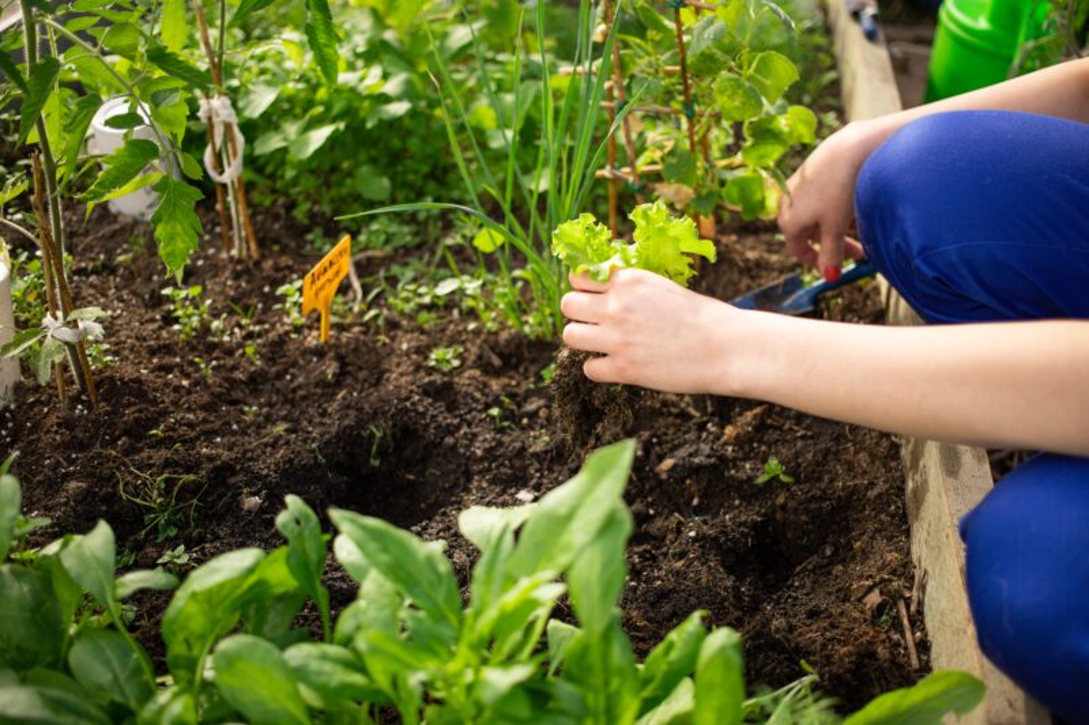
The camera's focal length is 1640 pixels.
[request] How do the lettuce seedling near 643,253 and the white twine tie near 219,125 compare, which is closer to the camera?
[reply] lettuce seedling
[request] How long would the white twine tie near 219,125 be if I held it up to a ruler (meters)? Just the number.
[reply] 0.10
[request] Can you estimate how wide the clump of soil near 590,406 actually is (meters)? Just the number.
[reply] 0.08
[request] Please give distance of the white twine tie near 219,125 from the garden trowel near 799,291. Use meters. Just the number.
[reply] 0.66
[request] How far from the lettuce seedling near 643,253 is the clump of soil near 590,406 (meters)? Just the number.
[reply] 0.18
